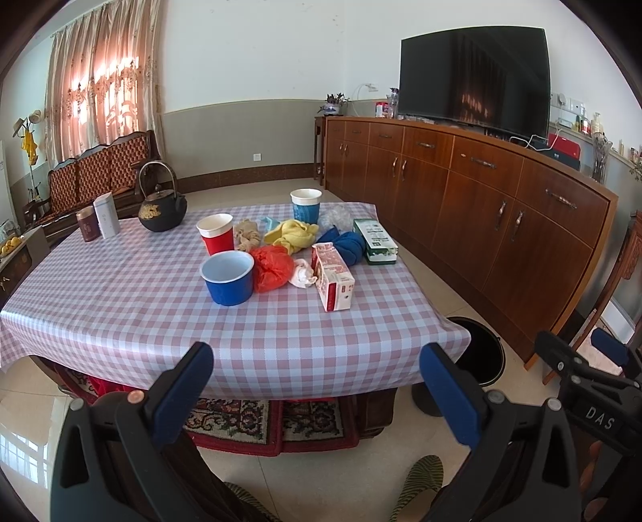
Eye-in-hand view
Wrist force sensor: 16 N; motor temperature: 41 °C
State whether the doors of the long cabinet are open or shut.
Shut

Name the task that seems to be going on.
Tidying or sorting tabletop items

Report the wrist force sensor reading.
The wrist force sensor reads 16 N.

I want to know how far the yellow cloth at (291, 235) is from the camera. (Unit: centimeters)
~45.3 centimeters

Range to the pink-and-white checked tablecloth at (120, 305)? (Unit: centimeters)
~33.3 centimeters

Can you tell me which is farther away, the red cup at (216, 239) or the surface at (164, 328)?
The red cup at (216, 239)

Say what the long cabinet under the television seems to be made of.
It seems to be made of reddish-brown wood.

